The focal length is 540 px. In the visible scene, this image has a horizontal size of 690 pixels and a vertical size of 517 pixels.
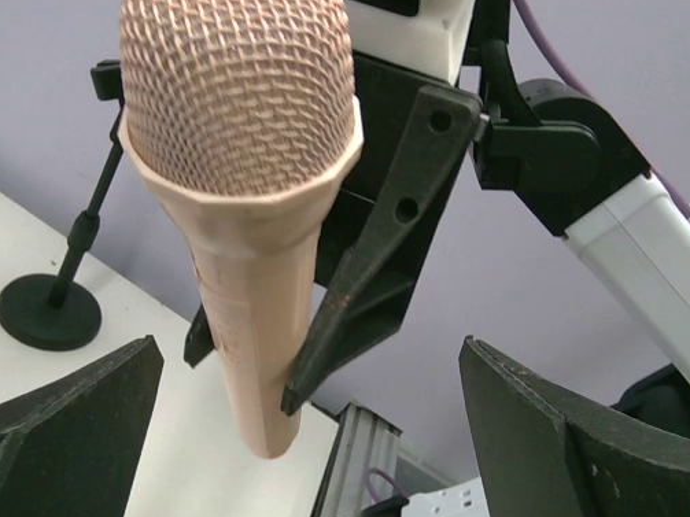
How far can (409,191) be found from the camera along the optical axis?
194 mm

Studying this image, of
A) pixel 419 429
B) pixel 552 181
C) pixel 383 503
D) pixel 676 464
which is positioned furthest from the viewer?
pixel 419 429

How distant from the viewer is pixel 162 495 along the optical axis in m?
0.515

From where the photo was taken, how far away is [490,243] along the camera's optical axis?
2.170 feet

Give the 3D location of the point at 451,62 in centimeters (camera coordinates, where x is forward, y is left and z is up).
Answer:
(21.1, -4.1, 7.5)

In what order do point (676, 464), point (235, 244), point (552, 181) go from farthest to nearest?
point (552, 181), point (235, 244), point (676, 464)

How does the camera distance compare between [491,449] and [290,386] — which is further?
[290,386]

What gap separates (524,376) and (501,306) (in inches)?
23.68

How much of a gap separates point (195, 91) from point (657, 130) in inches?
24.02

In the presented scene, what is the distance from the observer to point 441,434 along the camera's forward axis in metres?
0.788

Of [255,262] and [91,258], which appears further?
[91,258]

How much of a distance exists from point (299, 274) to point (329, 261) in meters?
0.097

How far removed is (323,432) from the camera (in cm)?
71.4

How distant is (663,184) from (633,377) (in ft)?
1.550

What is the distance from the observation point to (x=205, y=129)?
0.096 m

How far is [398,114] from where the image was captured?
207 millimetres

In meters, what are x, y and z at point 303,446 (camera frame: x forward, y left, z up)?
(0.674, 0.053, -0.241)

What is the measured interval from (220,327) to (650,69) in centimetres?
56.6

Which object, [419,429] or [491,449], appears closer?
[491,449]

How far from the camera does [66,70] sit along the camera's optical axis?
66.9cm

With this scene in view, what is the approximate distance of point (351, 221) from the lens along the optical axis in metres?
0.232

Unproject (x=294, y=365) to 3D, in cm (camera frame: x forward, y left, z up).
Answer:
(18.3, 1.8, -3.7)

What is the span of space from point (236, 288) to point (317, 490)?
56.3 cm
